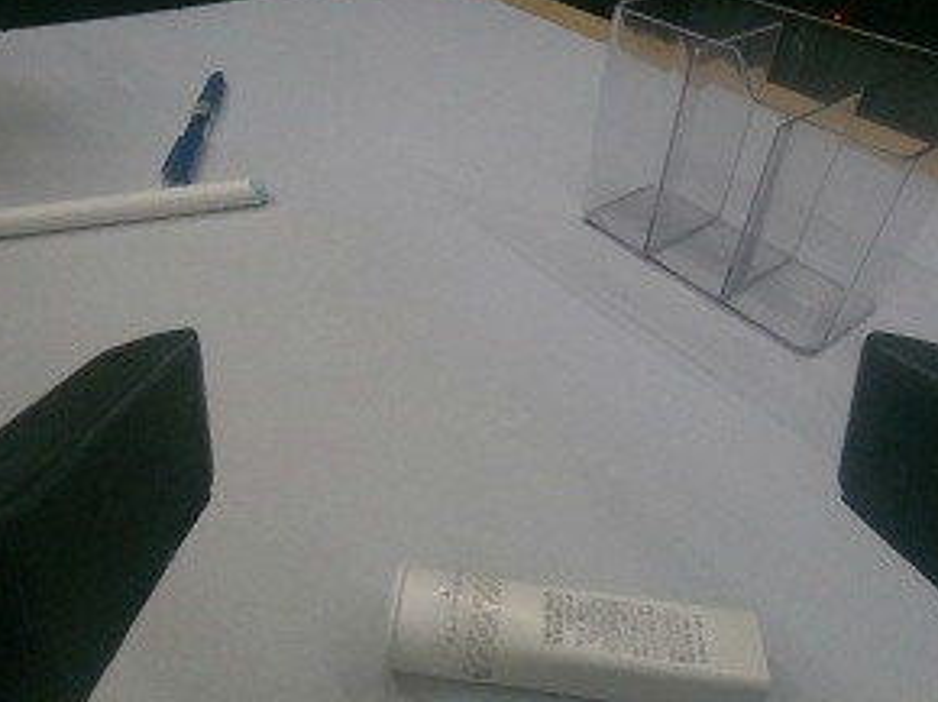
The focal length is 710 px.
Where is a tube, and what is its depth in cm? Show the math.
Position in the image: (580, 635)
Edge pixels: (389, 618), (768, 667)
Size in the image = sqrt((768 - 389)^2 + (667 - 618)^2) = 382 px
Real size ≈ 8.7 cm
Distance = focal length * real size / size in the image = 710 * 8.7 / 382 = 16.2 cm
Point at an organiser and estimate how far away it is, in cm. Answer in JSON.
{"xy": [784, 153], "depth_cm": 24.4}
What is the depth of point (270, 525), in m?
0.205
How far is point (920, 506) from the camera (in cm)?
8.0
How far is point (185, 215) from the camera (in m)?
0.334
